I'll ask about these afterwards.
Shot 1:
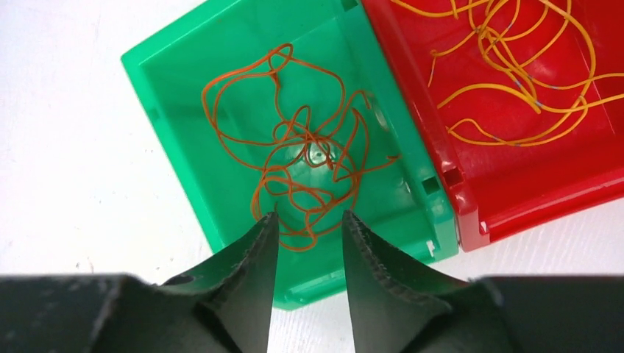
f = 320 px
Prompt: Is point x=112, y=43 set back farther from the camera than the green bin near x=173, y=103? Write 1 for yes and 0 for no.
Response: 1

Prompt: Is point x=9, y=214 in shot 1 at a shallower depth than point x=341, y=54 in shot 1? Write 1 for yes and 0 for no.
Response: 0

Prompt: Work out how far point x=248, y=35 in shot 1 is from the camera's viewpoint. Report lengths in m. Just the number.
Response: 0.180

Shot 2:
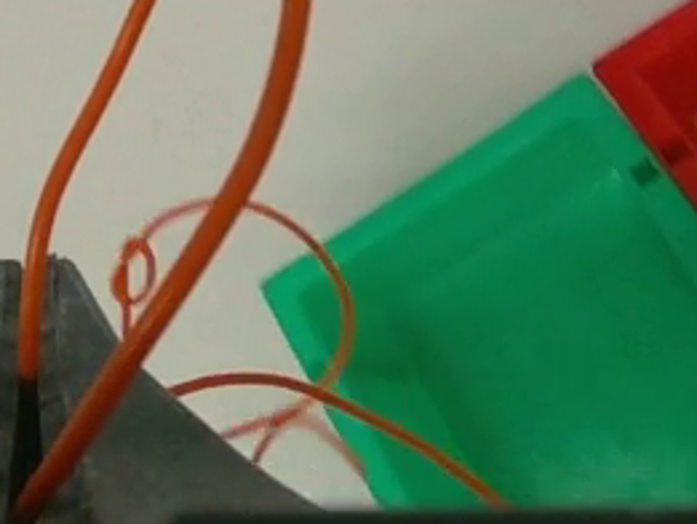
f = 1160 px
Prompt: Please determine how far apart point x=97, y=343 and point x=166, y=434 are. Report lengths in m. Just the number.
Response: 0.023

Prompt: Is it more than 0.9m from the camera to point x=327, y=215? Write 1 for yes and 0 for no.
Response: 0

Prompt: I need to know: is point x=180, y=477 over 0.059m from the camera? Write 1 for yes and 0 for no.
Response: 1

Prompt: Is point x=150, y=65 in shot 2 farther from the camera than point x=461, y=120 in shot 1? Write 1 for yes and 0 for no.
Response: 1

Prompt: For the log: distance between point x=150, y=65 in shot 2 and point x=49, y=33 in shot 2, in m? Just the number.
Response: 0.062

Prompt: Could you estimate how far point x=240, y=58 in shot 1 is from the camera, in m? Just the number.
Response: 0.204

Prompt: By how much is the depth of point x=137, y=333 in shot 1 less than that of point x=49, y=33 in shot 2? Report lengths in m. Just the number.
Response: 0.495

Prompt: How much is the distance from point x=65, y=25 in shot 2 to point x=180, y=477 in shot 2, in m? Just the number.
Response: 0.480

